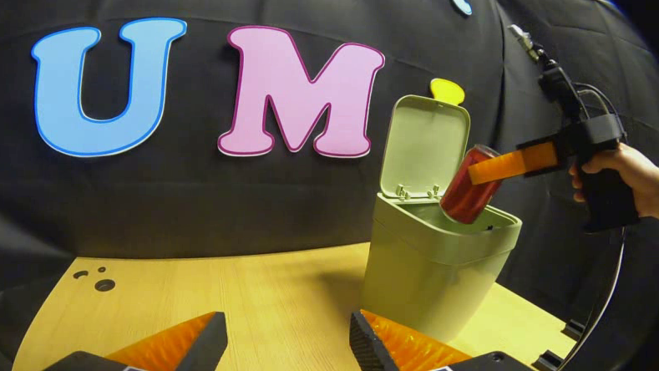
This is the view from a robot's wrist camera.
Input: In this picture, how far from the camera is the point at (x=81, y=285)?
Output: Roughly 370 mm.
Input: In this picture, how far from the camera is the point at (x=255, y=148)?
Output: Roughly 497 mm.
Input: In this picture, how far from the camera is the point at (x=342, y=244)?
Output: Roughly 716 mm.
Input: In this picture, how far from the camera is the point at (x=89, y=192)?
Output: Roughly 384 mm.
